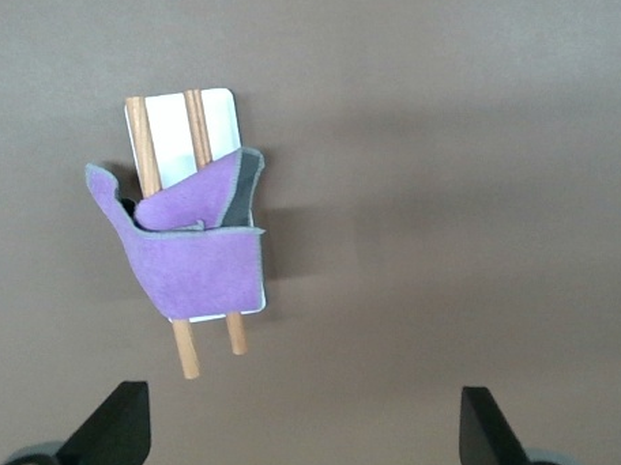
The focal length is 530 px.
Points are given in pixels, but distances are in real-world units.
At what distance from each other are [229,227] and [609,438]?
58.3cm

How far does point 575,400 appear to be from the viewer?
656 millimetres

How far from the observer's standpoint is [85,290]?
1.878 ft

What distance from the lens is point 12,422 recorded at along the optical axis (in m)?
0.60

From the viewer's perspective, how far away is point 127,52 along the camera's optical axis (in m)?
0.52

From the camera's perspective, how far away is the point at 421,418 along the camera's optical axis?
64.4 centimetres

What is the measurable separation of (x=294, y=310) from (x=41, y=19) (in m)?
0.39

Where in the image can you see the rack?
(217,121)

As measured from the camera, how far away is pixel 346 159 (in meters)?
0.56

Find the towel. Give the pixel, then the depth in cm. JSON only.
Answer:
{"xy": [192, 264], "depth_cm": 42.7}

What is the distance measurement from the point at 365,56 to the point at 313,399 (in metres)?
0.39

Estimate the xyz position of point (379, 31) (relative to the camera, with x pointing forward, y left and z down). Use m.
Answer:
(0.529, -0.070, -0.206)

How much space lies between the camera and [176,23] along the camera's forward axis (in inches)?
20.21

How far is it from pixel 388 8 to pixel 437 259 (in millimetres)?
275

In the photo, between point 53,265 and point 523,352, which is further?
point 523,352

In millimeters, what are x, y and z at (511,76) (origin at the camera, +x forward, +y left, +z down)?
(550, -216, -168)

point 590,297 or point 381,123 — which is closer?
point 381,123

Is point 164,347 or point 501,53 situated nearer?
point 501,53

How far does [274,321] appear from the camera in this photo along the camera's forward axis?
1.963 feet
